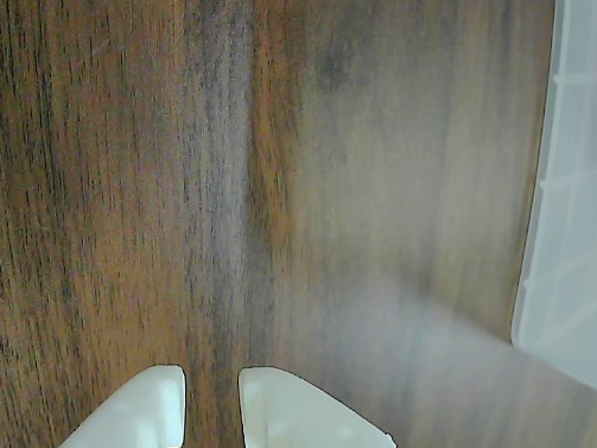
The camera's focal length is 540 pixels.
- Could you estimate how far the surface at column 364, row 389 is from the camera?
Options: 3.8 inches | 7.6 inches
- 7.6 inches
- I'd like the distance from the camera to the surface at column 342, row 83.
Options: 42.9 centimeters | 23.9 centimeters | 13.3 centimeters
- 13.3 centimeters
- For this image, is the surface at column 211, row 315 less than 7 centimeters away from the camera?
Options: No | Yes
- No
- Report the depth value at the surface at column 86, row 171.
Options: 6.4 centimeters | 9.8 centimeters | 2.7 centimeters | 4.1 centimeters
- 9.8 centimeters
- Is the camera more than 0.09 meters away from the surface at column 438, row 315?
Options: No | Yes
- Yes
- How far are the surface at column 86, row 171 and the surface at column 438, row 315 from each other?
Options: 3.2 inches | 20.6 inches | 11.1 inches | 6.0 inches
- 6.0 inches
